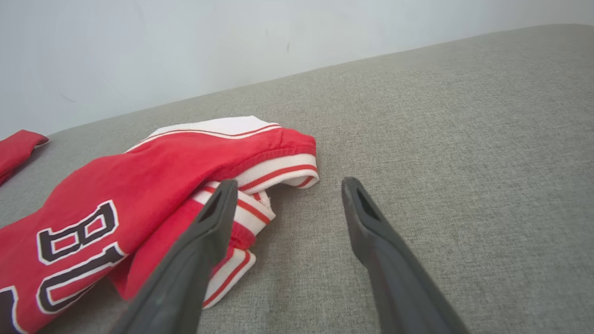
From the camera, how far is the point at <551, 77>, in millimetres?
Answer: about 224 millimetres
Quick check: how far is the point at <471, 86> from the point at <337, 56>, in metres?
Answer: about 0.315 metres
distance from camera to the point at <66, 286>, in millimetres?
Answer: about 140 millimetres
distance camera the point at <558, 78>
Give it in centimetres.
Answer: about 22.0 centimetres
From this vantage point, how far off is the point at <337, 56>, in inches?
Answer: about 19.9 inches
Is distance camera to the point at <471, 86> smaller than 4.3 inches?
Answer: no
